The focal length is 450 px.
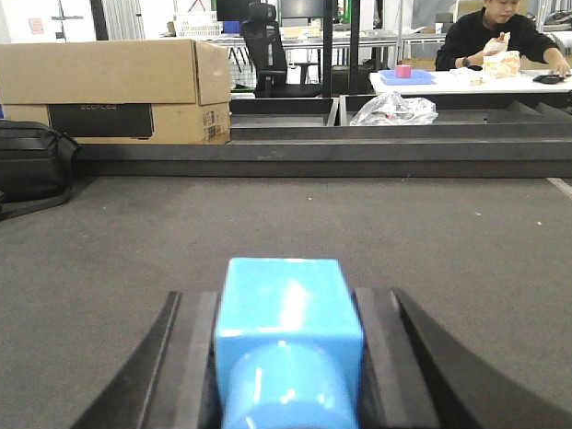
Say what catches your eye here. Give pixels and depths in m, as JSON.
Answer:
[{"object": "light blue block", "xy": [284, 288], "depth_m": 0.102}, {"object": "person", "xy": [491, 35], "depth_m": 2.193}]

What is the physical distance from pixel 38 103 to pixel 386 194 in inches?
29.96

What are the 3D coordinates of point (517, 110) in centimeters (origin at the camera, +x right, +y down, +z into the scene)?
(81.7, -36.8, 163.2)

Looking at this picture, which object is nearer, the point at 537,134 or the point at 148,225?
the point at 148,225

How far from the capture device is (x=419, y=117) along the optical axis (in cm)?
153.1

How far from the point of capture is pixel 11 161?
885 millimetres

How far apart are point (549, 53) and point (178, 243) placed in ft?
6.49

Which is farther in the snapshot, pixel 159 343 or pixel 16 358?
pixel 16 358

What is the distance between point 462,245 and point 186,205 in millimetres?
488

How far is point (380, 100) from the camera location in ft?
5.19

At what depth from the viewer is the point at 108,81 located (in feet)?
3.13

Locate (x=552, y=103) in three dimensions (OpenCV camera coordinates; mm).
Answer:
(942, -395, 1636)

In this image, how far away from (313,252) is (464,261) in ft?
0.70

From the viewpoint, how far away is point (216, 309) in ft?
0.32

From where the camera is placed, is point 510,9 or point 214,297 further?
point 510,9

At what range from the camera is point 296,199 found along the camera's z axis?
2.854ft

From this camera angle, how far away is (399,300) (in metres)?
0.10

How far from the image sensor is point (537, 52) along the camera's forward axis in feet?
6.84
